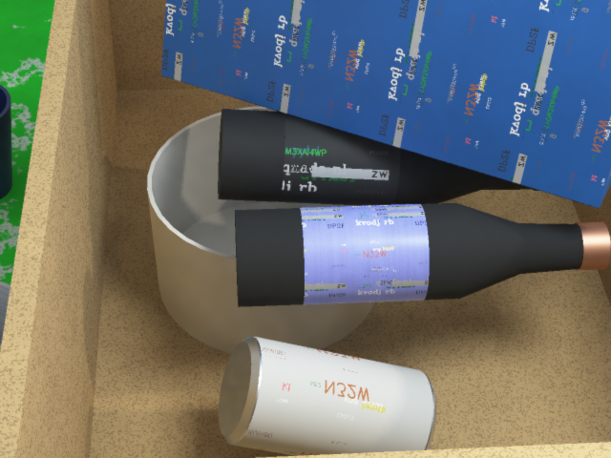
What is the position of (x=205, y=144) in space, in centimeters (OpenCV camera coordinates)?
(-7.5, -6.3, 89.1)

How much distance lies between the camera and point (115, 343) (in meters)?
0.839

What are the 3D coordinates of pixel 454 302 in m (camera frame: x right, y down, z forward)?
(0.110, 0.054, 0.877)

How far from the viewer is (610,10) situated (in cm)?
65.6

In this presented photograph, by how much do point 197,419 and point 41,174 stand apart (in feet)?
0.753

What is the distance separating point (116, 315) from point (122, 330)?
16mm

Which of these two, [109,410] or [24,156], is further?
[24,156]

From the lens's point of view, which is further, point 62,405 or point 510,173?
point 510,173

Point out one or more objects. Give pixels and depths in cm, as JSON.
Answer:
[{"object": "can", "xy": [322, 402], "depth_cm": 70.0}]

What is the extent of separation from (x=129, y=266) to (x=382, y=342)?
20.1 cm

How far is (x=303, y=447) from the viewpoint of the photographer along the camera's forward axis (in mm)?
708

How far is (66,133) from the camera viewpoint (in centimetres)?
69.9

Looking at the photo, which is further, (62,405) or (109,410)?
(109,410)

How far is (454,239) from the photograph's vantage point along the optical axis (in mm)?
715

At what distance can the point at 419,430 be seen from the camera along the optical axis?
28.36 inches

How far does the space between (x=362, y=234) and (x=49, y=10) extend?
1.889 feet

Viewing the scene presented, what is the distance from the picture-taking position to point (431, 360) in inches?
32.85

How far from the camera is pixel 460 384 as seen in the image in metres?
0.819
